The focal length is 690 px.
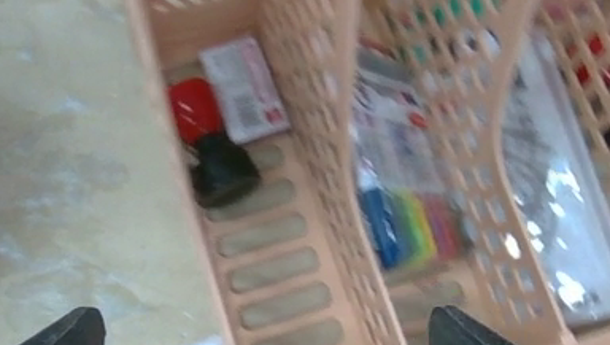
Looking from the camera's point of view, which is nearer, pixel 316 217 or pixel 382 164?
pixel 382 164

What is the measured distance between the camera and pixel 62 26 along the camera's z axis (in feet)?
1.551

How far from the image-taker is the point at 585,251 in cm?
40.1

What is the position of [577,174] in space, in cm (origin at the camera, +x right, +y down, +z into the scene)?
(15.9, 0.2, 41.2)

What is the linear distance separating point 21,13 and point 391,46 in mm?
250

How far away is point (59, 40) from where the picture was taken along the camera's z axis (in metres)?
0.469

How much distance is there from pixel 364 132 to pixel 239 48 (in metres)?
0.127

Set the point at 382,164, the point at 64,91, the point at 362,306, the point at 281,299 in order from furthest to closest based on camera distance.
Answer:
the point at 64,91, the point at 281,299, the point at 362,306, the point at 382,164

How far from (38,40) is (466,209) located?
11.84 inches

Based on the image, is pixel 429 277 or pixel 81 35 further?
pixel 81 35

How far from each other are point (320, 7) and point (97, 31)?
215mm

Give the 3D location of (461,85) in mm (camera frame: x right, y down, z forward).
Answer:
(85, -47, 391)

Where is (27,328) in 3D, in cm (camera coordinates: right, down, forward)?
(-16.8, 9.4, 40.2)

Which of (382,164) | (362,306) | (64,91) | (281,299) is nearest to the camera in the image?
(382,164)

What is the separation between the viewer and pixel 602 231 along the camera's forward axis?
1.313 feet

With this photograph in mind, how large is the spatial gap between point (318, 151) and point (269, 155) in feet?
0.203

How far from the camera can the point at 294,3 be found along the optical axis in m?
0.368

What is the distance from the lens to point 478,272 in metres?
0.427

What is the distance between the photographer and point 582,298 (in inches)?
15.53

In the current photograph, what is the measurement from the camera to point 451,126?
16.18 inches

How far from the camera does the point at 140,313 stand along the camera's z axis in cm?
41.2

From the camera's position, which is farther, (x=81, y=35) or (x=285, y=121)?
(x=81, y=35)

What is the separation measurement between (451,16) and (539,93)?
89 millimetres
